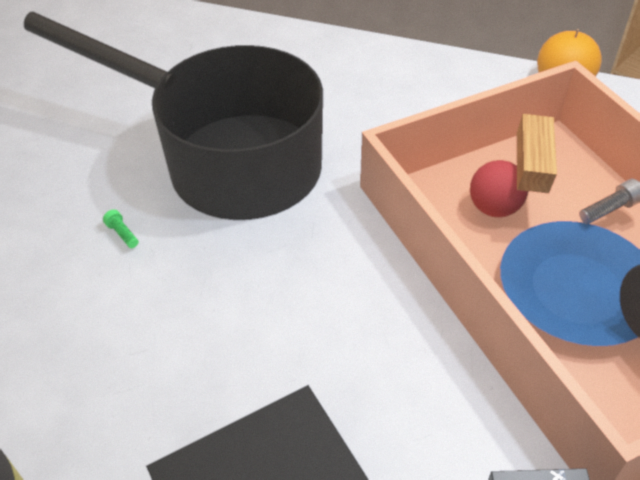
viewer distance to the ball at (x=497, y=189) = 71 cm.
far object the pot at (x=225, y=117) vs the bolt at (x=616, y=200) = The pot.
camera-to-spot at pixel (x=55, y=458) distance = 59 cm.
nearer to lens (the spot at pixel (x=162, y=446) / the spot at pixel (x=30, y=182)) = The spot at pixel (x=162, y=446).
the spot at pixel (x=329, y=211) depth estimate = 76 cm.
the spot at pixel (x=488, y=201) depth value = 72 cm.
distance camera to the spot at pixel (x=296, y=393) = 57 cm.
